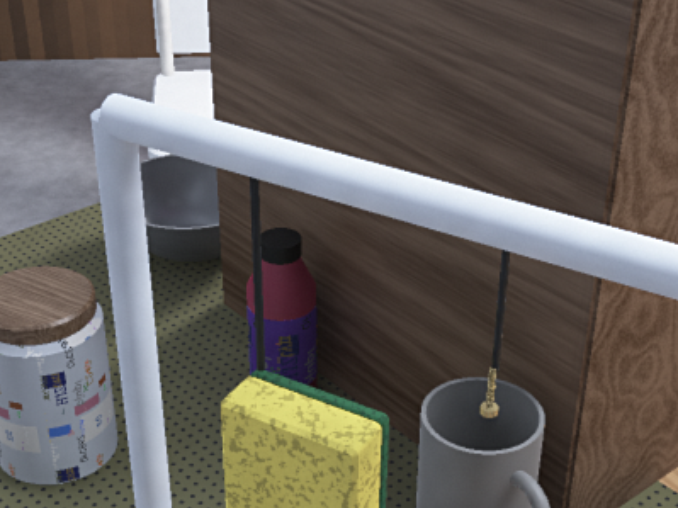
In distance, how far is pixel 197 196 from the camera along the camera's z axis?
3.778ft

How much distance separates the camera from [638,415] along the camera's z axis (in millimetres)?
774

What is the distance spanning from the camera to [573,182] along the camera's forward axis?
66.4cm

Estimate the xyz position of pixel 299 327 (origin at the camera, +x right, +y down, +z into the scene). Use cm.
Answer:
(-2.8, 5.3, 87.3)

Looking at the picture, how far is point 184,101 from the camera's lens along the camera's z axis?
8.524 ft

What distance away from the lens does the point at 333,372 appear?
92.7 centimetres

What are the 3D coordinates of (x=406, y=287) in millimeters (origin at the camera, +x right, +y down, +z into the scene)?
(46, 23, 817)

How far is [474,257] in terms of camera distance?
0.751 metres

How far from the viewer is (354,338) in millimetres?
889

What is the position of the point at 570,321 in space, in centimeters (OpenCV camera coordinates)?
(13.5, 4.0, 70.2)

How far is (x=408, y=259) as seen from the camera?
0.805 meters

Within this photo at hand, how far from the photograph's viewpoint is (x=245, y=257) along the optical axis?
3.197 ft
